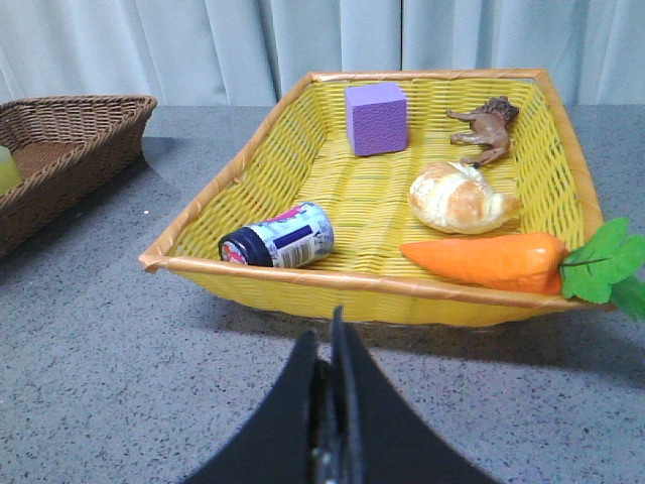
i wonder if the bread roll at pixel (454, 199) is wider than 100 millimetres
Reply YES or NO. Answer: NO
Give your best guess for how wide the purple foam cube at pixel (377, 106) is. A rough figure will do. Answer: 65 millimetres wide.
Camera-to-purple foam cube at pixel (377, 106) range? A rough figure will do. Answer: Depth: 529 millimetres.
